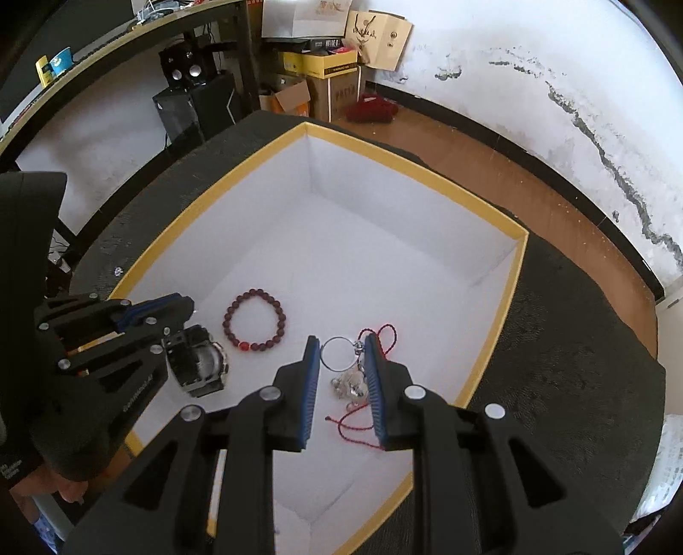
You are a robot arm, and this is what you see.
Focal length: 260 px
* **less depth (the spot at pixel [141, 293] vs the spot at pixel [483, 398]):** the spot at pixel [141, 293]
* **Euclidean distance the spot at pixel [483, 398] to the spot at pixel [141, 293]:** 13.2 inches
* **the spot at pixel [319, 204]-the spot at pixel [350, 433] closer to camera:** the spot at pixel [350, 433]
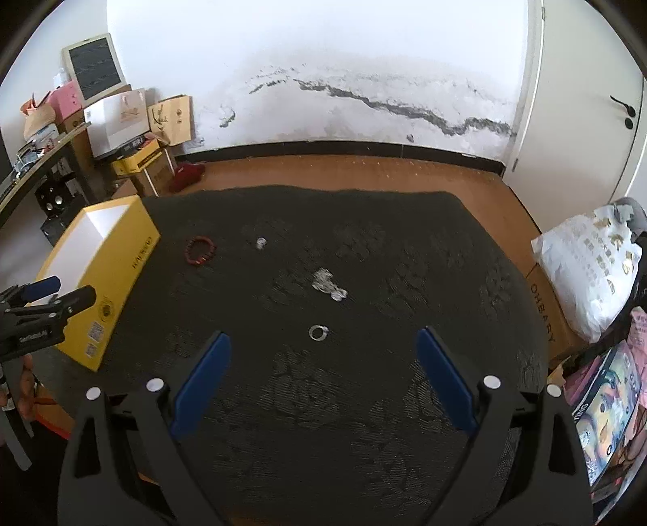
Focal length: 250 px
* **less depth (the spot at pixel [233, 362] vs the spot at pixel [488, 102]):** the spot at pixel [233, 362]
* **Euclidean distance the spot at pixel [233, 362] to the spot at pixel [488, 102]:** 72.0 inches
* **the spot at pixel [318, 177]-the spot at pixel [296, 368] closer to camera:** the spot at pixel [296, 368]
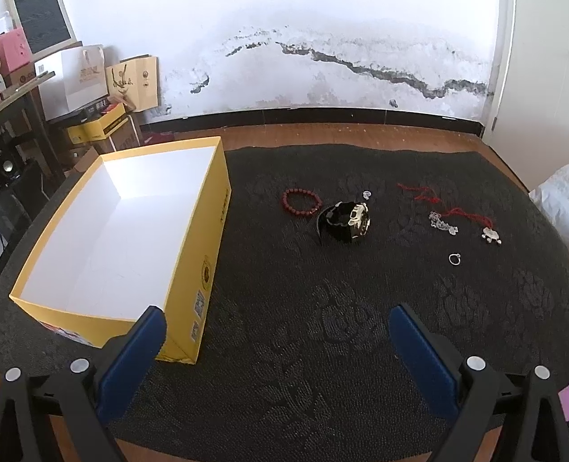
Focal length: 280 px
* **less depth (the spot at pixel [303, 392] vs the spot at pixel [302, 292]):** the spot at pixel [303, 392]
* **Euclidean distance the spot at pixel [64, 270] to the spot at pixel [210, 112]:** 60.4 inches
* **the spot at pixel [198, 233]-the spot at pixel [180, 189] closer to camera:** the spot at pixel [198, 233]
